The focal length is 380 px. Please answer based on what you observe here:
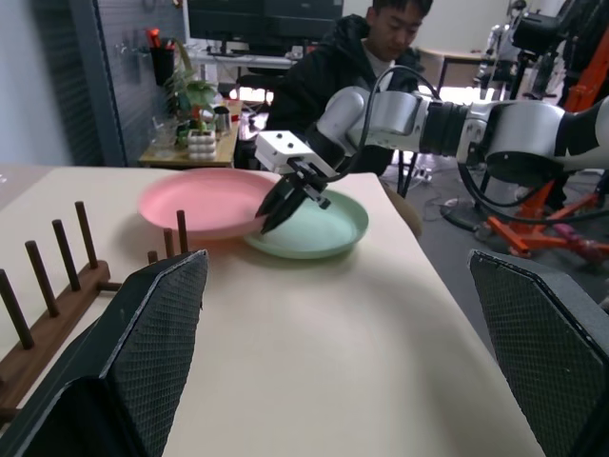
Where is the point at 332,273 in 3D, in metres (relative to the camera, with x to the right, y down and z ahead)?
(0.035, 0.051, 0.456)

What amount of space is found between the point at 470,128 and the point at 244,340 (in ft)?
0.99

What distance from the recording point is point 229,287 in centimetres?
42.1

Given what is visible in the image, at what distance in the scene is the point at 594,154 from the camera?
0.31 metres

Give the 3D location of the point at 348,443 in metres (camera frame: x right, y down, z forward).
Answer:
(0.033, 0.154, 0.271)

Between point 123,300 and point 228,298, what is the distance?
1.127 feet

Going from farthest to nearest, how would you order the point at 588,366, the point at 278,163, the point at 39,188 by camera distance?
the point at 39,188 > the point at 278,163 > the point at 588,366

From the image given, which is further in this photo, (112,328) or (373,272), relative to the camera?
(373,272)

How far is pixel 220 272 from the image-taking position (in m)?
0.44

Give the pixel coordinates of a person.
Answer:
(366, 49)

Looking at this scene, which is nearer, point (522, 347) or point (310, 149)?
point (522, 347)

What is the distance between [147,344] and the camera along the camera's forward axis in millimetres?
68

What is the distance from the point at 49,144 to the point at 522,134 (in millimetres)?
1125

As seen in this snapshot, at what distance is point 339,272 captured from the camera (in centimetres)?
45.7

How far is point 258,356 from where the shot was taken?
338 millimetres

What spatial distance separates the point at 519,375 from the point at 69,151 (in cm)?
129.1

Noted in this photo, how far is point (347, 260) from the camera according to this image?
19.02 inches

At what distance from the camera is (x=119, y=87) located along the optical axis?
992 millimetres
